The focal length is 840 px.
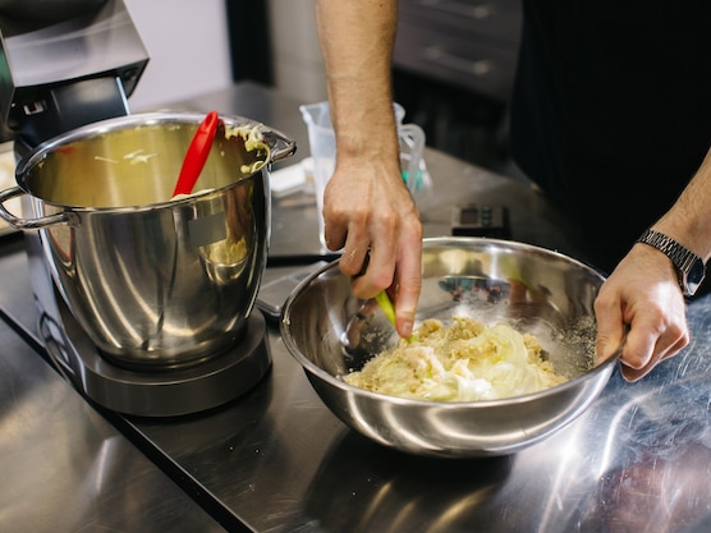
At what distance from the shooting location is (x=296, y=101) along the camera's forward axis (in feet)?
6.94

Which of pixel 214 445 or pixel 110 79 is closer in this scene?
pixel 214 445

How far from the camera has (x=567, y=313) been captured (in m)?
1.10

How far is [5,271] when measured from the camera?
4.65 ft

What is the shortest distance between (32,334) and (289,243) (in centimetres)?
44

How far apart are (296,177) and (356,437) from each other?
0.76m

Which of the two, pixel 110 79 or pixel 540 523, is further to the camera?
pixel 110 79

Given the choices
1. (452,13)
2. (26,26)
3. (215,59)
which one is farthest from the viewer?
(215,59)

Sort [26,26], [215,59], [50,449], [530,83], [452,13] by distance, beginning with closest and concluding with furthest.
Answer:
[50,449]
[26,26]
[530,83]
[452,13]
[215,59]

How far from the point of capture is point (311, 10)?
3.90 m

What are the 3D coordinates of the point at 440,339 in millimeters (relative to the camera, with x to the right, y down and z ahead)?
(109, 93, 1074)

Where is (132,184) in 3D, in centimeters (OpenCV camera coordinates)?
(-32, -12, 122)

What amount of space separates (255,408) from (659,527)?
0.50m

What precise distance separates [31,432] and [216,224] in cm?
36

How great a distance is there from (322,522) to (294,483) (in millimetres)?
70

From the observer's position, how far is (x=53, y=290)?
1.18m

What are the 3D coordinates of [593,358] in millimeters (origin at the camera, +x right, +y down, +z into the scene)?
(294, 113, 1027)

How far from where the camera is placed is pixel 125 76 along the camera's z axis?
1.29m

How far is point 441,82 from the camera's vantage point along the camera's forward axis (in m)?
3.57

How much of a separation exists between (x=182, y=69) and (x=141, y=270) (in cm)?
312

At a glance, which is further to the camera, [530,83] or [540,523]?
[530,83]

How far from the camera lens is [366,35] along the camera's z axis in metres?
1.28

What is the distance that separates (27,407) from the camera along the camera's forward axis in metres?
1.10
